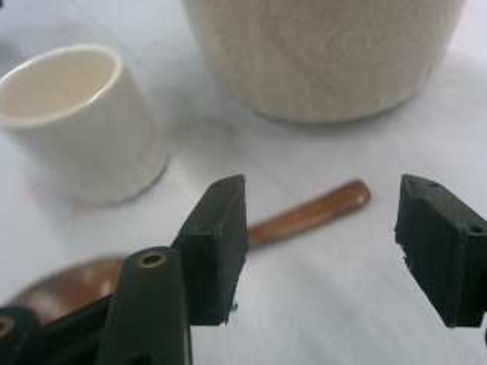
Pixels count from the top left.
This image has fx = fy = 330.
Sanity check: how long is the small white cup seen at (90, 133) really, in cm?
8.6 centimeters, roughly.
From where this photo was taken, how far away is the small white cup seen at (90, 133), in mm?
154 millimeters or so.
